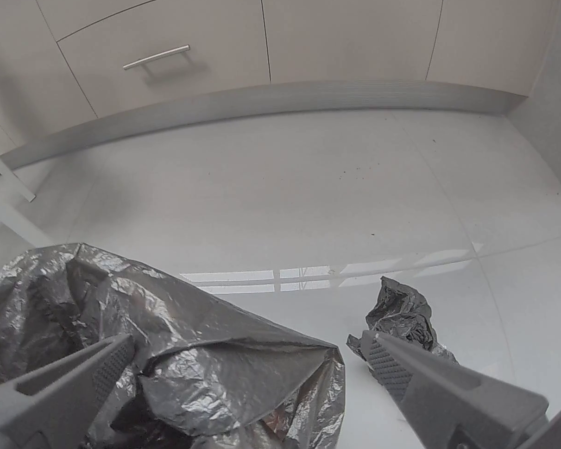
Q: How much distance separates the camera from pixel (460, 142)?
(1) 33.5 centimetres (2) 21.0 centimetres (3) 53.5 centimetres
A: 3
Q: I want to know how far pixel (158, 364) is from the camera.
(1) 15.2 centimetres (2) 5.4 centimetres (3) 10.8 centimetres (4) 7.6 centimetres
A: 4
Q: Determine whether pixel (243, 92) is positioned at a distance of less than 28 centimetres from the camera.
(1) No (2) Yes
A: 1
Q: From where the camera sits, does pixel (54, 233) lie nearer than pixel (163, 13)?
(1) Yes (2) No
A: 2
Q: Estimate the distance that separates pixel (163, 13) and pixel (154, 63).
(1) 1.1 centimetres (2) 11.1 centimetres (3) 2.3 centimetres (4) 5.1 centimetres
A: 2
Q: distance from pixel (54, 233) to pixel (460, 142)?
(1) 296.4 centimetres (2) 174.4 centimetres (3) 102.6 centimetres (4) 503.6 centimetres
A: 3
